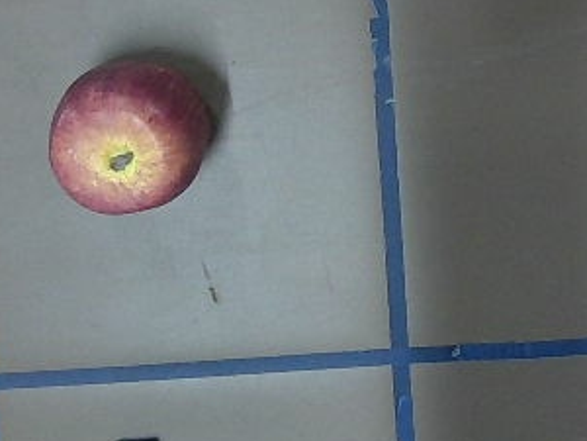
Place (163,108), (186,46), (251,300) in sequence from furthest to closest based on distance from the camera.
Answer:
1. (251,300)
2. (186,46)
3. (163,108)

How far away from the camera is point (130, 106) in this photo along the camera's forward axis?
1.394 ft

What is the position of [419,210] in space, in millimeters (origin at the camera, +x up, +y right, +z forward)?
(5, 69, 493)

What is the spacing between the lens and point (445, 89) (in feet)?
1.55

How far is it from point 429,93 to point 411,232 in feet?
0.26

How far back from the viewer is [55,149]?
0.44 m

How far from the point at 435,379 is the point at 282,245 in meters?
0.12

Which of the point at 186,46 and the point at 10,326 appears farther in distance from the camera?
the point at 10,326

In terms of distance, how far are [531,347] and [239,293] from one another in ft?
0.55

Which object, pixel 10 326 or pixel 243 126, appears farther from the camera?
pixel 10 326

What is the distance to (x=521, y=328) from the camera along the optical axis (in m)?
0.51

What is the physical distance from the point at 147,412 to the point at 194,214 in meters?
0.12

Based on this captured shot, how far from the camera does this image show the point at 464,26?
0.46 metres

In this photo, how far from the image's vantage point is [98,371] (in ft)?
1.76

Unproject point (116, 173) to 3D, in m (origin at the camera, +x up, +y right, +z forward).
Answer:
(0.023, -0.083, 0.435)

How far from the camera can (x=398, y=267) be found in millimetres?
504

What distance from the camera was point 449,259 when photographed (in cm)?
50.0

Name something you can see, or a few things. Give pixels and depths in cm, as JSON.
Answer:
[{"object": "red apple", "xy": [130, 138], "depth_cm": 42.8}]
